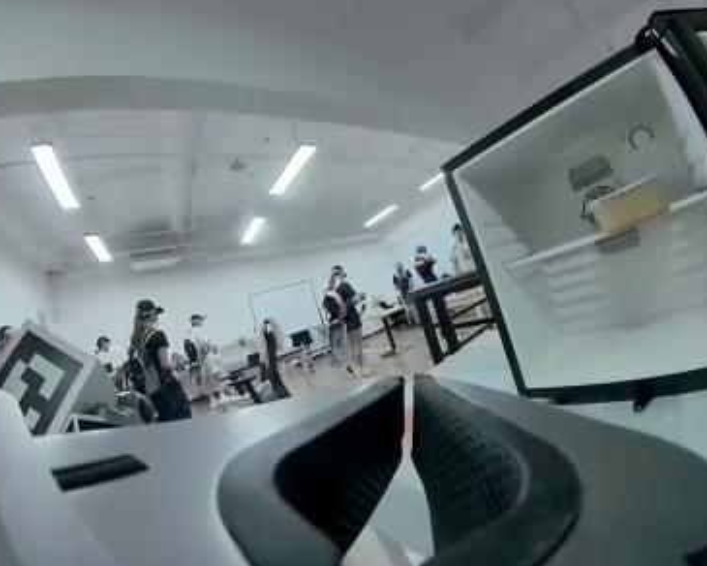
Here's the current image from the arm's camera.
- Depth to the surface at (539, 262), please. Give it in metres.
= 0.533
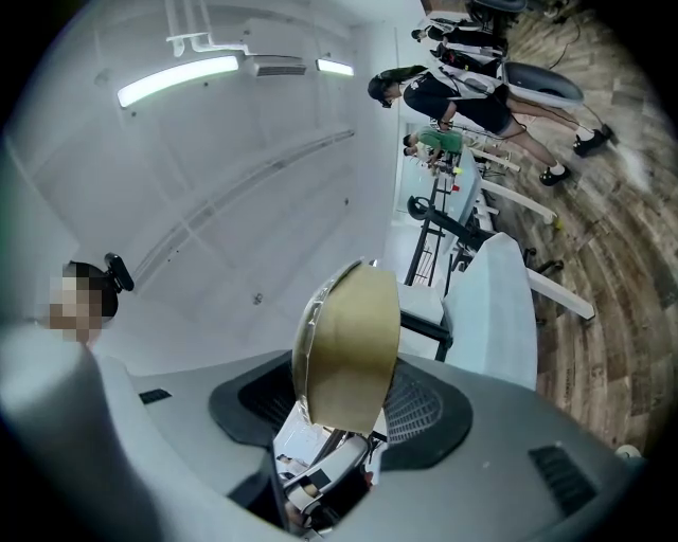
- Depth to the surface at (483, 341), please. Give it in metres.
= 0.298
